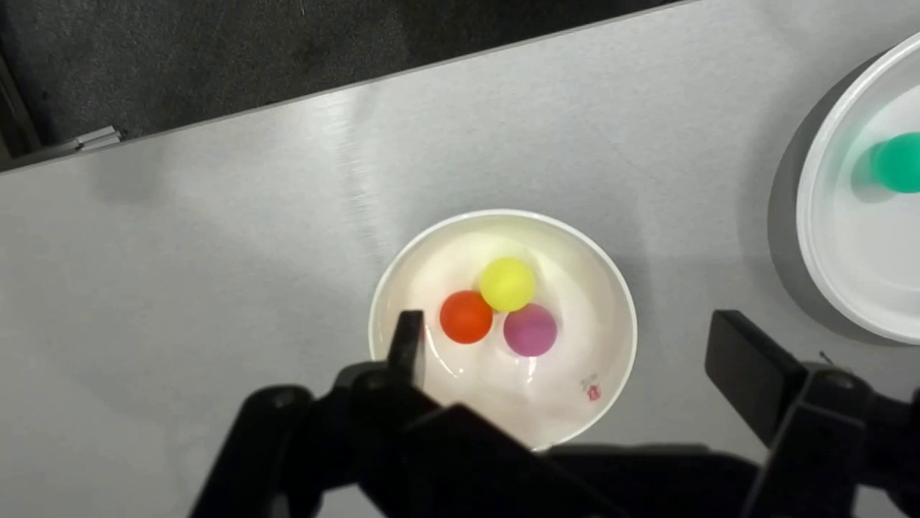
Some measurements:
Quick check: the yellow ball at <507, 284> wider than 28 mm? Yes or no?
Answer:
Yes.
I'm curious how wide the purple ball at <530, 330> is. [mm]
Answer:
38 mm.
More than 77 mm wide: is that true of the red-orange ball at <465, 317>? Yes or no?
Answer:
No.
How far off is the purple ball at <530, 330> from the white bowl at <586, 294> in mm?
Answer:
50 mm.
